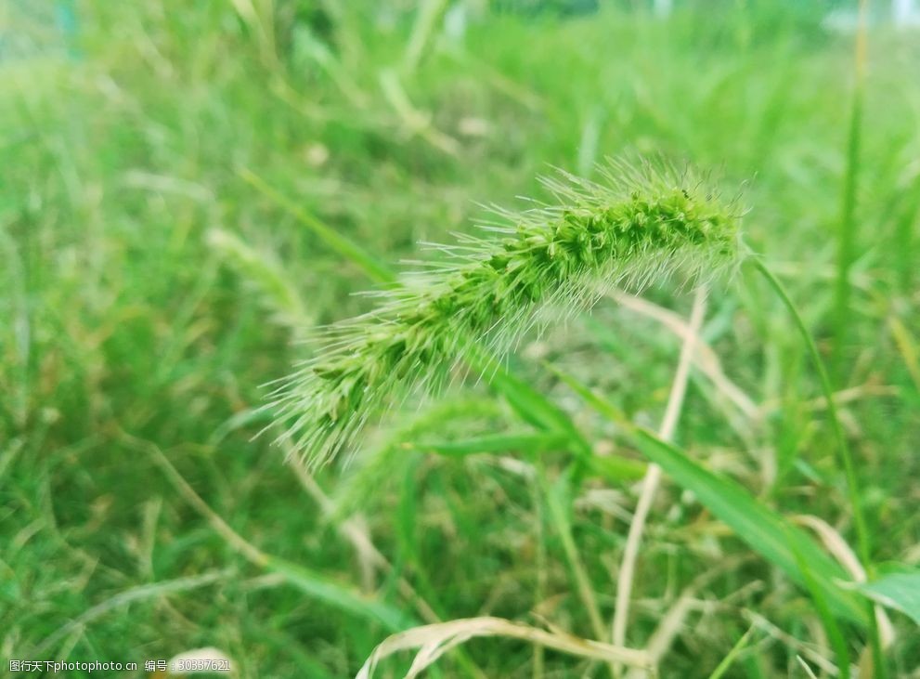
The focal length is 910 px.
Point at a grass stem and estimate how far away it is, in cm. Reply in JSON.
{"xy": [654, 476], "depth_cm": 17.3}
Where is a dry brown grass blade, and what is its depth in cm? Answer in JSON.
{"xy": [699, 349], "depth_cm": 20.9}
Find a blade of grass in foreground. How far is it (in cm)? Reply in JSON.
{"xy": [740, 513], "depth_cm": 14.6}
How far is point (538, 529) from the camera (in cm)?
18.6
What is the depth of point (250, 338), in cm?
24.4
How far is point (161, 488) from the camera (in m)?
0.20
